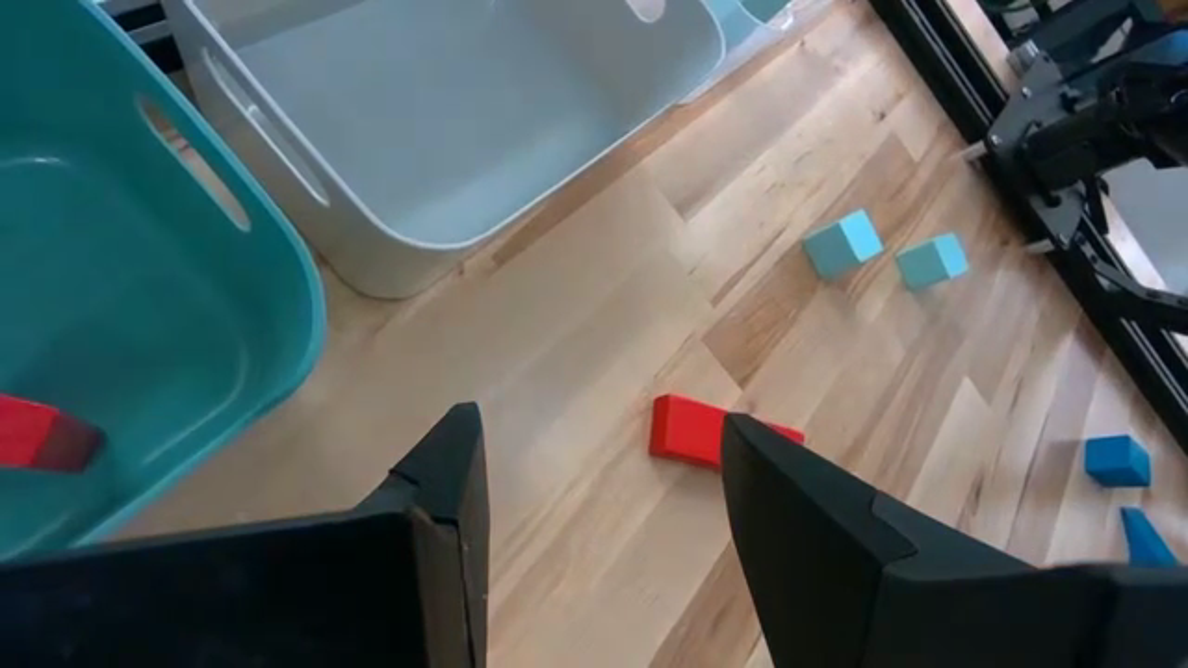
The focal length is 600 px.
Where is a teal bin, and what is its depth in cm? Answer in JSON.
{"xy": [162, 308], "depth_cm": 20.9}
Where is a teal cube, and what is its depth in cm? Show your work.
Location: (843, 244)
Opposite edges: (811, 261), (874, 230)
Size in pixels = √((874 - 811)² + (261 - 230)²) = 70 px
Real size ≈ 4.2 cm
Depth = focal length · real size / size in pixels = 600 · 4.2 / 70 = 36.0 cm
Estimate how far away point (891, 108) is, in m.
0.48
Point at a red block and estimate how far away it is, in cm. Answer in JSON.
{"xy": [687, 420], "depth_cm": 29.2}
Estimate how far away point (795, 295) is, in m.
0.37
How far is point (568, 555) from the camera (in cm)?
25.9
